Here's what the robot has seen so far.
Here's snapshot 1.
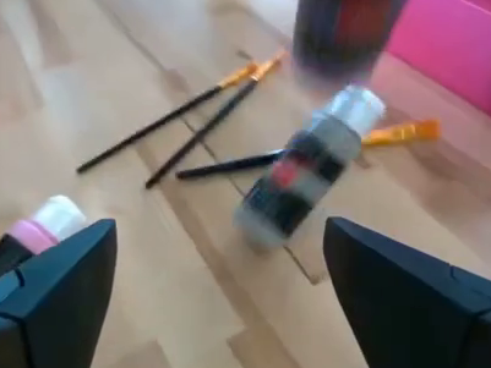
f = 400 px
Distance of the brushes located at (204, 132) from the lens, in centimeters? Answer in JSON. {"estimate_cm": 29.5}
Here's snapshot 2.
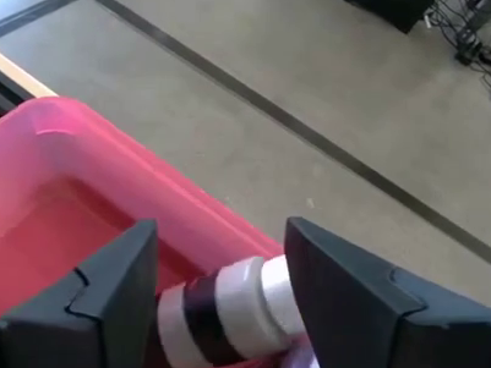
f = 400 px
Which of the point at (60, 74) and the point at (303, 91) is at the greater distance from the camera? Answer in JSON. {"estimate": "point at (303, 91)"}
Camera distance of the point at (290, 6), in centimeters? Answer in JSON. {"estimate_cm": 209.4}
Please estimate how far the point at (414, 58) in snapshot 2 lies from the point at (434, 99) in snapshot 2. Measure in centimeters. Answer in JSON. {"estimate_cm": 30.3}
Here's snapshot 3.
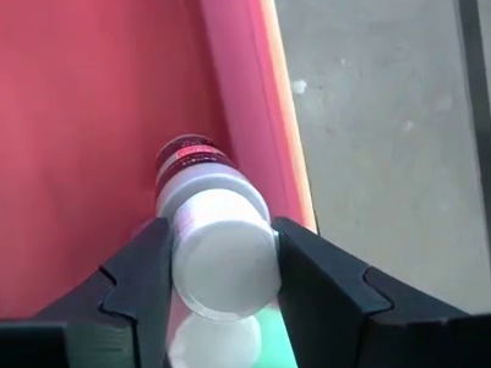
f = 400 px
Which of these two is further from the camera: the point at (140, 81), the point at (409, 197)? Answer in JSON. {"estimate": "point at (409, 197)"}
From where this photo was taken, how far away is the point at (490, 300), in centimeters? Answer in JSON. {"estimate_cm": 150.9}
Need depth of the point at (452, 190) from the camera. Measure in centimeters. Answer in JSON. {"estimate_cm": 140.2}
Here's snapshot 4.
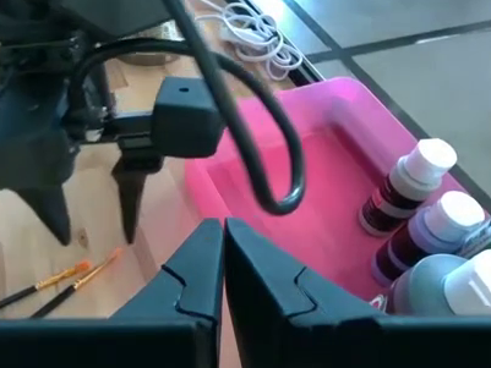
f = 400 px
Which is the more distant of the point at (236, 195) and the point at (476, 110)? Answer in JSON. {"estimate": "point at (476, 110)"}
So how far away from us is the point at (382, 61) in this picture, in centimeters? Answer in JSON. {"estimate_cm": 207.4}
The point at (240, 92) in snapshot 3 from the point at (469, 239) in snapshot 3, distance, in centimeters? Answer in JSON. {"estimate_cm": 148.9}
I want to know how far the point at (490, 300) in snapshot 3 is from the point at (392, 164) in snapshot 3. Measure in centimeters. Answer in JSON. {"estimate_cm": 63.7}
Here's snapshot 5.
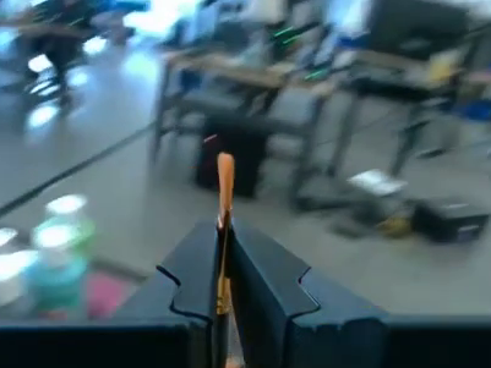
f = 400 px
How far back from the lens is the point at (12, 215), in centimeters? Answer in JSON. {"estimate_cm": 203.4}
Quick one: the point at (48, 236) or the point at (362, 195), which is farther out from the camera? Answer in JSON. {"estimate": "point at (362, 195)"}
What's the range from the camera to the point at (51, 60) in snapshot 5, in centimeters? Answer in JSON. {"estimate_cm": 341.4}
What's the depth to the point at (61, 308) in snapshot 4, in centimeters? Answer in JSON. {"estimate_cm": 27.7}
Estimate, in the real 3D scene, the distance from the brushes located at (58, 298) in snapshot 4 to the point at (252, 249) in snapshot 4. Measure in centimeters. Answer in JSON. {"estimate_cm": 24.5}
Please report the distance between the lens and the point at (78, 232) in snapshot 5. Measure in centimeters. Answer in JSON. {"estimate_cm": 35.0}
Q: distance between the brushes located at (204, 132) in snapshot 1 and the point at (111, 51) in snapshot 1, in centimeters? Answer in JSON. {"estimate_cm": 14.2}
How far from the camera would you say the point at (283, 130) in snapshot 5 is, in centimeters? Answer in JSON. {"estimate_cm": 284.6}
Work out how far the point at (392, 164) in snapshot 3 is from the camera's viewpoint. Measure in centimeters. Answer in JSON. {"estimate_cm": 130.8}
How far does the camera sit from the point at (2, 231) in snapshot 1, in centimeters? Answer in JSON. {"estimate_cm": 24.3}
